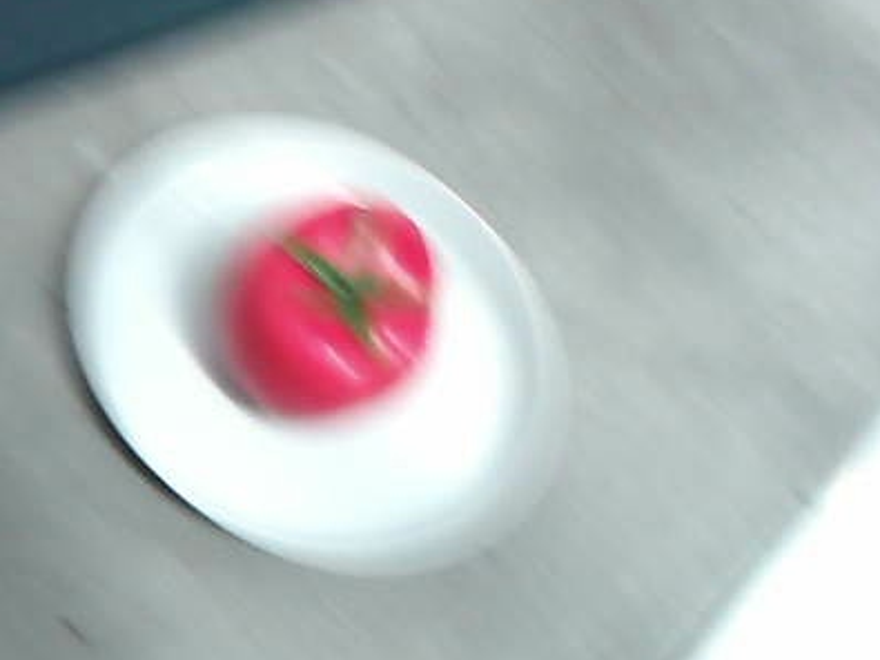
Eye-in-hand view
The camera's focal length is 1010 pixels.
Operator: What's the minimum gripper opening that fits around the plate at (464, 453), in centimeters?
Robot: 21.0 centimeters.
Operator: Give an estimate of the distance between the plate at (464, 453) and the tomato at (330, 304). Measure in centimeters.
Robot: 8.4 centimeters.
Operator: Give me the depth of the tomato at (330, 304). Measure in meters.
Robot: 0.353 meters.
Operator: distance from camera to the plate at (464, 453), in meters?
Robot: 0.394 meters.
